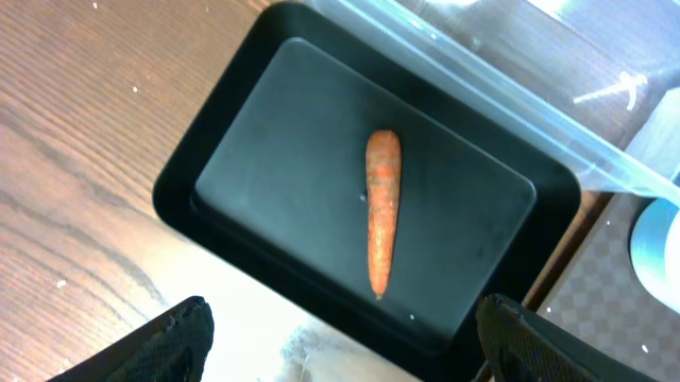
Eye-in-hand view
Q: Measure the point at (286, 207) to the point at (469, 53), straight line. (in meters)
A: 0.17
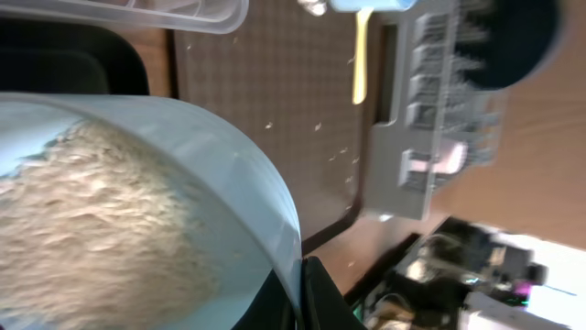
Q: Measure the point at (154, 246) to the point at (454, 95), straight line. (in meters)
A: 0.76
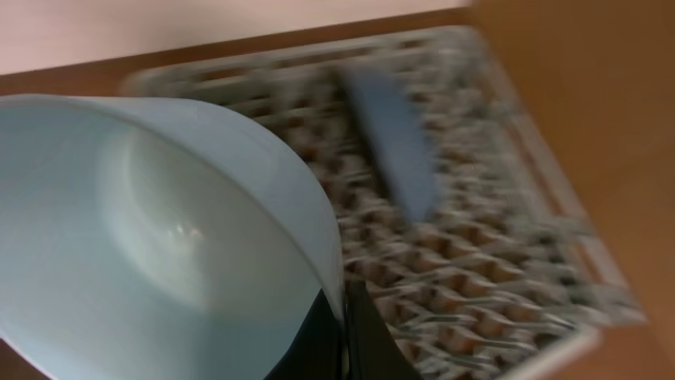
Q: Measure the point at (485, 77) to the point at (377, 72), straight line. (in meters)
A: 0.16
